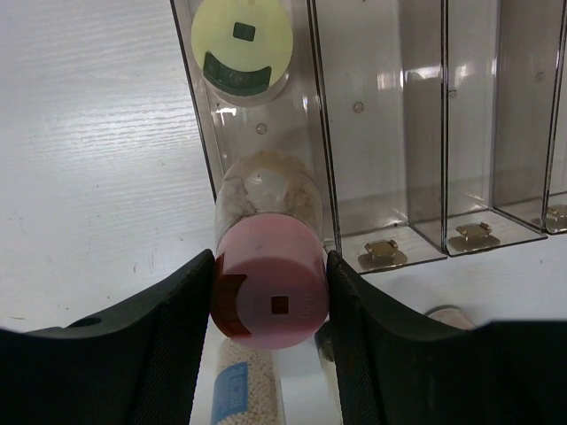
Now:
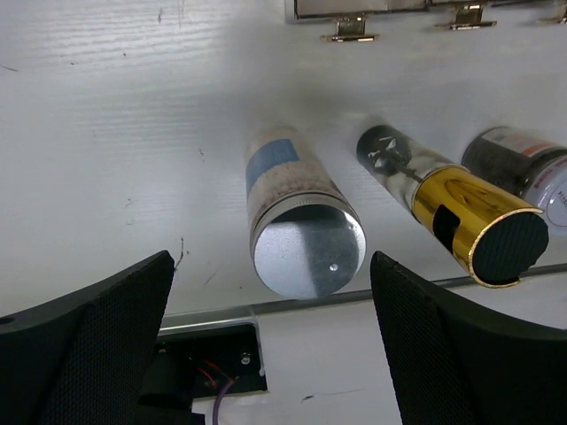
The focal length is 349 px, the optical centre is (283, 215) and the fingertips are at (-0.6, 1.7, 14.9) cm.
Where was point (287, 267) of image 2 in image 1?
out of view
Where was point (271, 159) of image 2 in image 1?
[226, 404]
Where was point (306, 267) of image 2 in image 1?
out of view
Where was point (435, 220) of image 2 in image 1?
out of view
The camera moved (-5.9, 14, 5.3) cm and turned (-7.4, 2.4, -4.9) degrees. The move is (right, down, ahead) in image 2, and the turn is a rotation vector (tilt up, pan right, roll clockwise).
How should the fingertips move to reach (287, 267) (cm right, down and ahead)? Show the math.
Match in image 1: out of view, so can't triangulate
Depth ≈ 17.4 cm
Right of the camera = (x - centre x) * depth / focal length = (287 - 283) * 17.4 / 349 = 0.2 cm
Down from the camera = (y - centre y) * depth / focal length = (267 - 215) * 17.4 / 349 = 2.6 cm
Offset = (right, down, depth) - fingertips = (0.2, 2.6, 17.4) - (-0.6, 1.7, 14.9) = (0.8, 0.9, 2.5) cm
If I closed now, would that point be between the fingertips? no
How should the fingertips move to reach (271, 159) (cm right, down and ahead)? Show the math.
Match in image 1: (226, 404)
Lens distortion: small
Without the rotation = (226, 404) rotated by (7.4, -2.4, 4.9) degrees = (201, 345)
Parallax in y = 345 - 159 = 186 px
Pixels from centre = 345 - 215 = 130 px
Depth = (focal length * move down - pixels from centre * move ahead) / parallax = (349 * 14 - 130 * 5.3) / 186 = (4886 - 689) / 186 = 4197 / 186 = 22.6 cm
Right of the camera = (x - centre x) * depth / focal length = (271 - 283) * 22.6 / 349 = -0.8 cm
Down from the camera = (y - centre y) * depth / focal length = (159 - 215) * 22.6 / 349 = -3.6 cm
Offset = (right, down, depth) - fingertips = (-0.8, -3.6, 22.6) - (-0.6, 1.7, 14.9) = (-0.2, -5.3, 7.7) cm
If I closed now, would that point be between the fingertips? no
